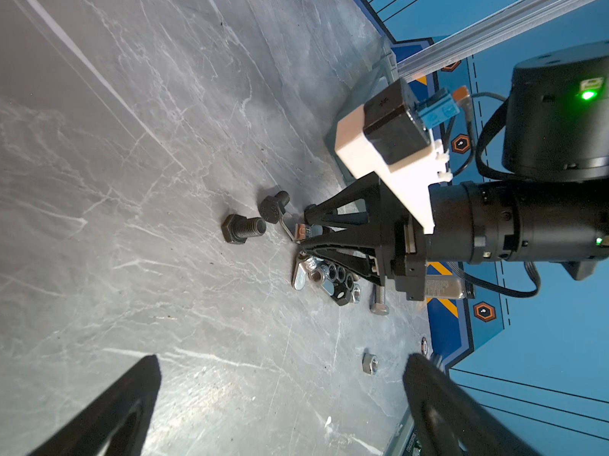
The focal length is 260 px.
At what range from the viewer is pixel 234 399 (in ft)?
0.645

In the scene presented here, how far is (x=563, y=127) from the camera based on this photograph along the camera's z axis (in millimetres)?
151

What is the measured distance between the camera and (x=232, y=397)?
0.196 meters

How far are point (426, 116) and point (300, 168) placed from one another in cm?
16.5

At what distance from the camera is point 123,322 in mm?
141

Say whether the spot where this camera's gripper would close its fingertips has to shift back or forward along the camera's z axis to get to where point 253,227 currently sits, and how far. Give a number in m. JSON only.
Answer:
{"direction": "forward", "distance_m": 0.094}

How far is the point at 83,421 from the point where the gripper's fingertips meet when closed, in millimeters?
58

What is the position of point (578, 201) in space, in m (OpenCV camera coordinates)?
(0.172, -0.016, 0.177)

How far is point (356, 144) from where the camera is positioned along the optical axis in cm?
15.3

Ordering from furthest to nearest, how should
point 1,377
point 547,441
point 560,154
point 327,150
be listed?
point 547,441 → point 327,150 → point 560,154 → point 1,377

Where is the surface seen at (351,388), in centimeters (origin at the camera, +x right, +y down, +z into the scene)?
(5.8, 19.4, 34.1)

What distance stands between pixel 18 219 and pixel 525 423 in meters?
0.957

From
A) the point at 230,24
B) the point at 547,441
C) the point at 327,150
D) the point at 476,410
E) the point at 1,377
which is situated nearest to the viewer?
the point at 476,410

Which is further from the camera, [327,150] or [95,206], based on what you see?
[327,150]

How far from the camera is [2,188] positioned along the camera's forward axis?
106mm

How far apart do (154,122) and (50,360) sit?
0.454 ft

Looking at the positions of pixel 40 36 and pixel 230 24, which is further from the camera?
pixel 230 24

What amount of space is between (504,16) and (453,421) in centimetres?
78.9

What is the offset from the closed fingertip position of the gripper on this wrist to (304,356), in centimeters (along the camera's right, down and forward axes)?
(0.8, 7.6, 17.6)

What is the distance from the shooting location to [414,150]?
0.492 ft

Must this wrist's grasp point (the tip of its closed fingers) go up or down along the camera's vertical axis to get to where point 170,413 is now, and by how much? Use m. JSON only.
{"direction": "down", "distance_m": 0.061}

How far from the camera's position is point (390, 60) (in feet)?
1.981

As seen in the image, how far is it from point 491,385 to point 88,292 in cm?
87.4

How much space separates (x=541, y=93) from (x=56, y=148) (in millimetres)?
261

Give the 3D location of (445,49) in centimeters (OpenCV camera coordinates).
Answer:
(33.7, -40.5, 64.5)

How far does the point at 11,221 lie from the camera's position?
0.352ft
